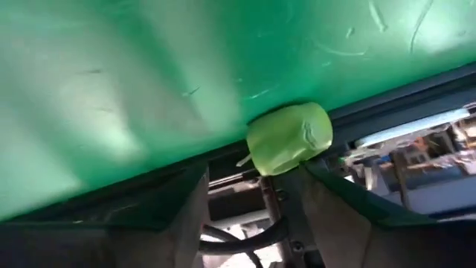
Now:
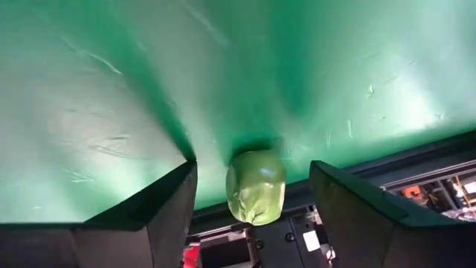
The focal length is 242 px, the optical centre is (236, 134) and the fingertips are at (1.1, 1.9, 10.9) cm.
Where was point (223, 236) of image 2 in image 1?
[231, 187]
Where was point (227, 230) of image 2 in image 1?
[239, 179]
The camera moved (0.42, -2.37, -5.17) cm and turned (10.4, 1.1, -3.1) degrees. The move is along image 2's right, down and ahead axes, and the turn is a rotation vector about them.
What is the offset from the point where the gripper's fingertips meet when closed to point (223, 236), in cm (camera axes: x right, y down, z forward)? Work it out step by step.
Match in image 1: (231, 187)
Lens distortion: small
With the camera's turn undone = (231, 187) rotated by (-10.4, -1.1, 3.1) degrees = (222, 235)
Parallax in x = 222 − 223 = -1 px, too small to triangulate
Estimated depth ≈ 17.6 cm
Right of the camera = (x − centre x) × depth / focal length = (223 − 236) × 17.6 / 242 = -0.9 cm
Down from the camera = (y − centre y) × depth / focal length = (236 − 134) × 17.6 / 242 = 7.4 cm
From the fingertips = (right, down, depth) − fingertips = (-0.9, 7.4, 17.6) − (1.1, 1.9, 10.9) = (-2.0, 5.5, 6.7) cm
Between the fingers? no
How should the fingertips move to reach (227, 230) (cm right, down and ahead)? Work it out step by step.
Match in image 1: (239, 179)
Lens distortion: small
With the camera's turn undone = (239, 179) rotated by (-10.4, -1.1, 3.1) degrees = (231, 227)
Parallax in x = 231 − 227 = 4 px, too small to triangulate
Estimated depth ≈ 17.6 cm
Right of the camera = (x − centre x) × depth / focal length = (227 − 236) × 17.6 / 242 = -0.7 cm
Down from the camera = (y − centre y) × depth / focal length = (230 − 134) × 17.6 / 242 = 7.0 cm
From the fingertips = (right, down, depth) − fingertips = (-0.7, 7.0, 17.6) − (1.1, 1.9, 10.9) = (-1.8, 5.1, 6.7) cm
Between the fingers? no
